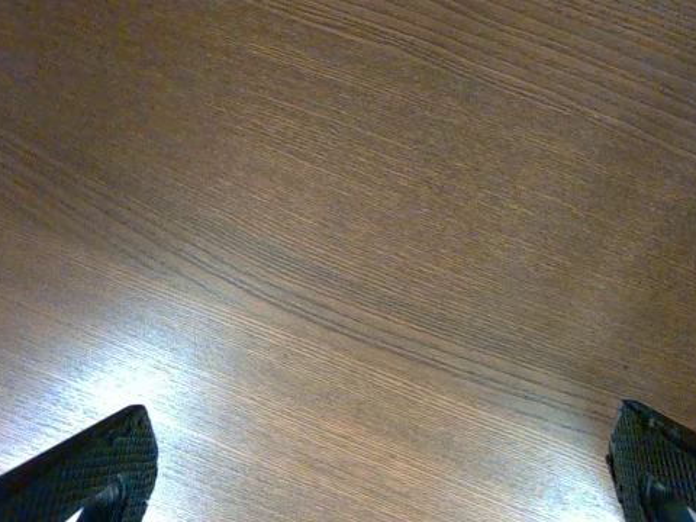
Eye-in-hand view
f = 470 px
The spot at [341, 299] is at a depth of 288 millimeters.
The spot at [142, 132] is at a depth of 295 millimeters.
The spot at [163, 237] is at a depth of 305 millimeters.
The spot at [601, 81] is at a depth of 236 millimeters.
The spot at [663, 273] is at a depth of 246 millimeters.
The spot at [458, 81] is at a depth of 251 millimeters.
